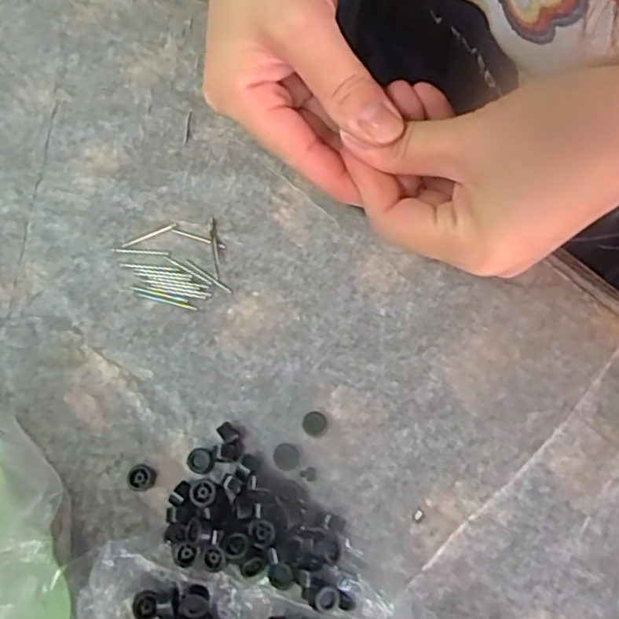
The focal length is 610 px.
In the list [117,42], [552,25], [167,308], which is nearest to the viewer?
[552,25]

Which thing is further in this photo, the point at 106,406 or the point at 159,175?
the point at 159,175

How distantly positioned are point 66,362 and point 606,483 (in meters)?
0.205

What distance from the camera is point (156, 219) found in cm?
26.4

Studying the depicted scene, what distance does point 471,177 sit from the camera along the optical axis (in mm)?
214

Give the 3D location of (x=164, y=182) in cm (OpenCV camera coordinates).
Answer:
(-6.3, -5.5, 26.8)

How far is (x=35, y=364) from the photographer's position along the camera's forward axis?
0.241m

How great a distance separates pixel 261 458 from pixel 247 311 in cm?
5.9

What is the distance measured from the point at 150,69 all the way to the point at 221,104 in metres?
0.077

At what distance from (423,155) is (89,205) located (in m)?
0.145

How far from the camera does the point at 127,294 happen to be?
25.0 cm

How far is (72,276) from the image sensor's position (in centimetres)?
25.5

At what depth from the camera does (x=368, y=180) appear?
23.4 cm

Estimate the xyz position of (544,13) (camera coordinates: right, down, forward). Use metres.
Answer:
(0.074, -0.092, 0.192)

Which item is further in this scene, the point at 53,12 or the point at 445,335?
the point at 53,12

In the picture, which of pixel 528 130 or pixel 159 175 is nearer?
pixel 528 130

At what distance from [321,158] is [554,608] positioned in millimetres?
178

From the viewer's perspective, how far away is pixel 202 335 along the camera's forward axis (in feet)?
0.799

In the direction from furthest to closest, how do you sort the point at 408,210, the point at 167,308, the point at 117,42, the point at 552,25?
the point at 117,42 > the point at 167,308 > the point at 408,210 > the point at 552,25

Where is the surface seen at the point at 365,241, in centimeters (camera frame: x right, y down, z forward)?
(2.3, -2.8, 25.5)

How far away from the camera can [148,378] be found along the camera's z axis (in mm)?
238

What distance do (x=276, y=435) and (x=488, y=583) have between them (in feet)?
0.289

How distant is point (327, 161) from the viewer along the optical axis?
240 mm
